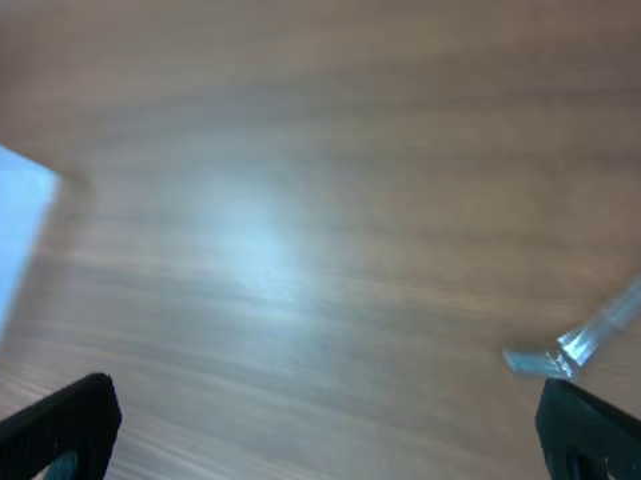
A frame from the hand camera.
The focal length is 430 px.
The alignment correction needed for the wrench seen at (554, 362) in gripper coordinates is 13.6 centimeters to the right and 10.5 centimeters down.
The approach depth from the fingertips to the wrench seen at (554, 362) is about 13.5 centimeters.
